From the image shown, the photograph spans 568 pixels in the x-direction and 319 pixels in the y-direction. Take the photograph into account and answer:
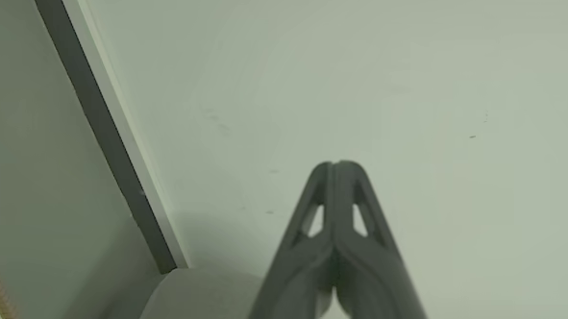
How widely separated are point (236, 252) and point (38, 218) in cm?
32.0

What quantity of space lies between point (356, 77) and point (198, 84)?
223mm

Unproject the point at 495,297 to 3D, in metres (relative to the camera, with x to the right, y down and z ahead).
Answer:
(0.373, 0.244, 0.785)

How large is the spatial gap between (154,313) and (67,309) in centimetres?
12.5

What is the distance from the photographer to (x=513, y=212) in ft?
2.30

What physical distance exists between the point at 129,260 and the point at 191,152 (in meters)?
0.27

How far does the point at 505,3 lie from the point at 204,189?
52.2 cm

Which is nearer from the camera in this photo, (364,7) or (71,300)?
(364,7)

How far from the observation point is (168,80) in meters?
0.68

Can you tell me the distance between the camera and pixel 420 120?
25.96 inches

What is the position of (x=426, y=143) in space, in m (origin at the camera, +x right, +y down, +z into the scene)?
(0.213, -0.024, 0.678)

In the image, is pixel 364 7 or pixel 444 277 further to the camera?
pixel 444 277

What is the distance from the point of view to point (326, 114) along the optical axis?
0.68 m

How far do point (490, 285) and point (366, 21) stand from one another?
505 mm

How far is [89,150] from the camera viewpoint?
2.582ft

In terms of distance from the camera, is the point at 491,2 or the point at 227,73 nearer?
the point at 491,2

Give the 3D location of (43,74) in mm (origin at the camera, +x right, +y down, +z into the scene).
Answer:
(-342, -122, 697)

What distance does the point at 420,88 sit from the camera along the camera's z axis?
0.63m

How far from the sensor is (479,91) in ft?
2.04

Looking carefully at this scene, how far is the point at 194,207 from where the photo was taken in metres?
0.80

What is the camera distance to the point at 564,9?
1.789 ft
